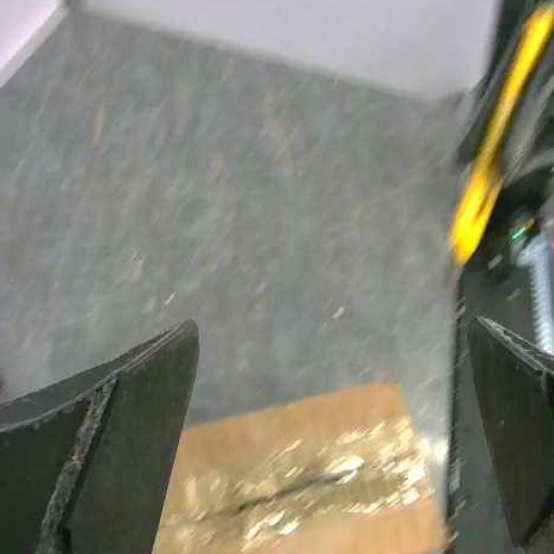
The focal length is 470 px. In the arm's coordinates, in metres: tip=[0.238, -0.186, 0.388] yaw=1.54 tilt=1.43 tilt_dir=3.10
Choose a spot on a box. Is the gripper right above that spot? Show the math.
Box: pixel (320, 478)
Going straight down, the gripper lands at: (303, 443)
Gap right in the picture ≈ 0.012 m
Gap up in the picture ≈ -0.021 m
Picture right, in the arm's axes = (cos(yaw), sin(yaw)) = (cos(1.54), sin(1.54)) = (0.031, 1.000)
Picture up, in the arm's axes = (-sin(yaw), cos(yaw)) = (-1.000, 0.031)
Move = gap right × picture right + gap up × picture up = 0.012 × (0.031, 1.000) + (-0.021) × (-1.000, 0.031) = (0.021, 0.011) m
New position = tip + move = (0.238, -0.186) + (0.021, 0.011) = (0.259, -0.175) m
Length of the move = √(0.021² + 0.011²) = 0.024 m
Lined up (within 0.02 m)? 0.024 ≥ 0.02, so no
